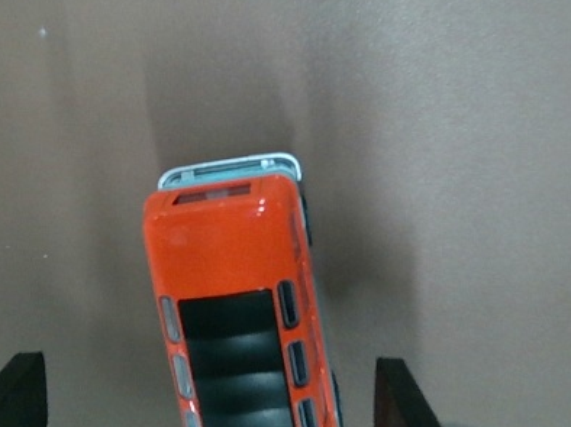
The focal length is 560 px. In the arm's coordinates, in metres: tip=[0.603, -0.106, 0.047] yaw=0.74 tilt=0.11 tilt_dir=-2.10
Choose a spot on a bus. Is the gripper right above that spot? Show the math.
Bus: pixel (242, 326)
Spot straight below the gripper: (215, 371)
Gap right in the picture ≈ 0.008 m
Gap up in the picture ≈ 0.016 m
Picture right, in the arm's axes = (cos(yaw), sin(yaw)) = (cos(0.74), sin(0.74)) = (0.738, 0.674)
Picture up, in the arm's axes = (-sin(yaw), cos(yaw)) = (-0.674, 0.738)
Move = gap right × picture right + gap up × picture up = 0.008 × (0.738, 0.674) + 0.016 × (-0.674, 0.738) = (-0.005, 0.017) m
Target = tip + move = (0.603, -0.106) + (-0.005, 0.017) = (0.598, -0.089) m
Length of the move = √((-0.005)² + 0.017²) = 0.018 m
Lined up (within 0.02 m)? 0.018 < 0.02, so yes
